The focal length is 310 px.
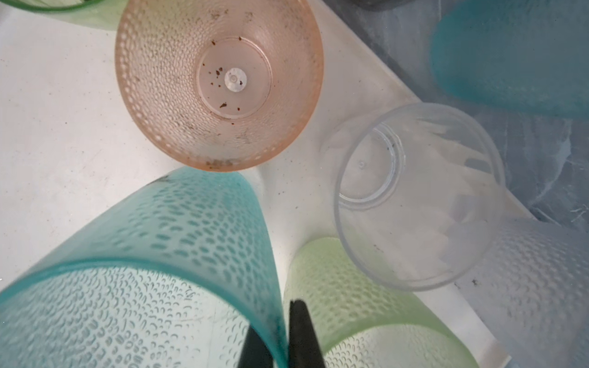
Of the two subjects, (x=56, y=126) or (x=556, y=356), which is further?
(x=56, y=126)

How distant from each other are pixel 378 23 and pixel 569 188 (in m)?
0.183

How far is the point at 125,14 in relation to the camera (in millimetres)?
98

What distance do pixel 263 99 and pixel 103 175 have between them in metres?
0.104

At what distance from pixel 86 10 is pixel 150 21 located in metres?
0.021

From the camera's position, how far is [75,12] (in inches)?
3.81

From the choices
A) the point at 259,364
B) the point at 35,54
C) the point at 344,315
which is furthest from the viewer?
the point at 35,54

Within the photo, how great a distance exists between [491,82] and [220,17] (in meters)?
0.139

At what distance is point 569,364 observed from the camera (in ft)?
0.429

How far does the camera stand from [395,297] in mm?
129

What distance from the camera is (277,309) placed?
8.9 cm

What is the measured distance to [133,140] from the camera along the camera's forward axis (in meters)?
0.183

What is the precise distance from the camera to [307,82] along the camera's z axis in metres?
0.115

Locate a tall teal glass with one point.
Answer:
(123, 302)

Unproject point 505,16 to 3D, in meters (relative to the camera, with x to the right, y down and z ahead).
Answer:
(0.090, -0.067, 0.127)

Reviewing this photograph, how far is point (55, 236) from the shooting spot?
18.9cm

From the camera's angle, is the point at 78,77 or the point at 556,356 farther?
the point at 78,77

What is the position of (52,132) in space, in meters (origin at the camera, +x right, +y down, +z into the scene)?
(-0.140, -0.028, 0.175)
